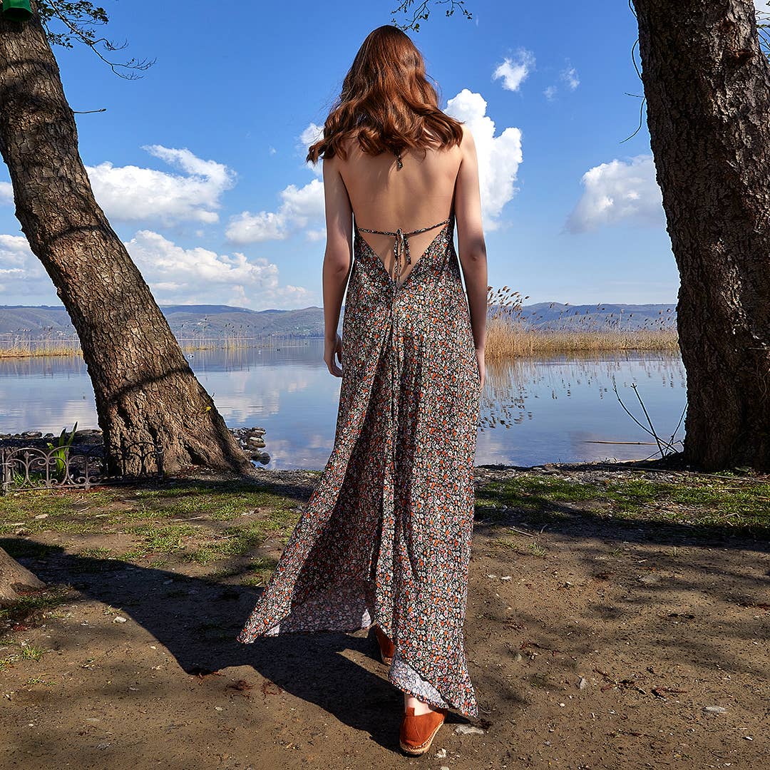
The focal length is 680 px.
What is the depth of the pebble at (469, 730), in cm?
210.9
